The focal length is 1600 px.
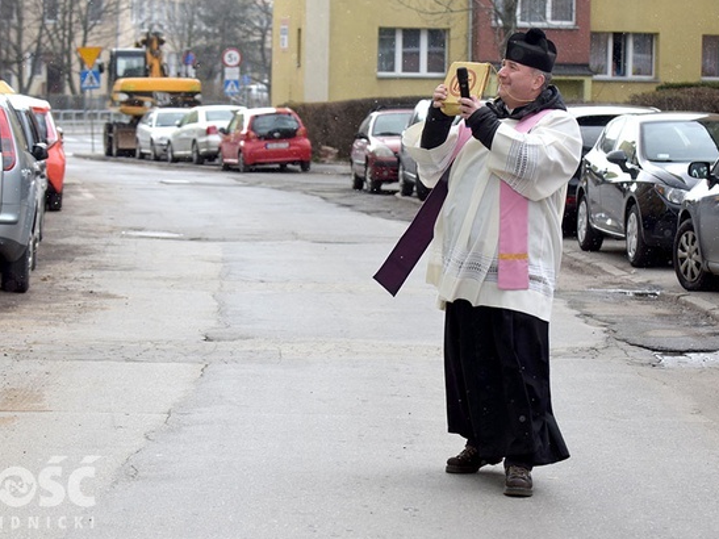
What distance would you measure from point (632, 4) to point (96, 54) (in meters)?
17.2

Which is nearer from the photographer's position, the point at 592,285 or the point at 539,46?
the point at 539,46

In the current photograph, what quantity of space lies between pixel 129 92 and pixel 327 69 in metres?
6.86

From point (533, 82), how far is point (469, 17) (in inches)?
1779

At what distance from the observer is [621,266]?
16.4 metres

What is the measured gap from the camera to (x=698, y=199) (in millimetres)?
13704

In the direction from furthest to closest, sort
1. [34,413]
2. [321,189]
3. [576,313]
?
[321,189], [576,313], [34,413]

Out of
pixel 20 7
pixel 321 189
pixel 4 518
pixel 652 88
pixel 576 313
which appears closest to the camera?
pixel 4 518

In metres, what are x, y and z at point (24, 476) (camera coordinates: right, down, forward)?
(-1.37, 0.85, 6.56)

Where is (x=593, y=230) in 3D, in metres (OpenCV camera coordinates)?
(2.63, -0.44, 17.98)

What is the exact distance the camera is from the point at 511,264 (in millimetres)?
6271

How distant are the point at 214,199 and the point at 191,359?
17222mm

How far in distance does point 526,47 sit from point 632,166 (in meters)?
10.2

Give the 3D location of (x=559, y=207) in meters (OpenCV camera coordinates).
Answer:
(0.80, -0.25, 6.43)

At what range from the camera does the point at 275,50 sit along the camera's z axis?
6109 centimetres

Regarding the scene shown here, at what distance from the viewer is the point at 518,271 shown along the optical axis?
6.28m

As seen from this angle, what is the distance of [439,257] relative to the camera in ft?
21.5

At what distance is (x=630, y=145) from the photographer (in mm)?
16837

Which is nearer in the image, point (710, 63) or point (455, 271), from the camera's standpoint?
point (455, 271)

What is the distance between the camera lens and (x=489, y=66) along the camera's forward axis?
21.0 feet

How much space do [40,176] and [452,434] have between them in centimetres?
986

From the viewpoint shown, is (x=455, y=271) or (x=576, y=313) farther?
(x=576, y=313)

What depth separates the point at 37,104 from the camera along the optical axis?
24613mm
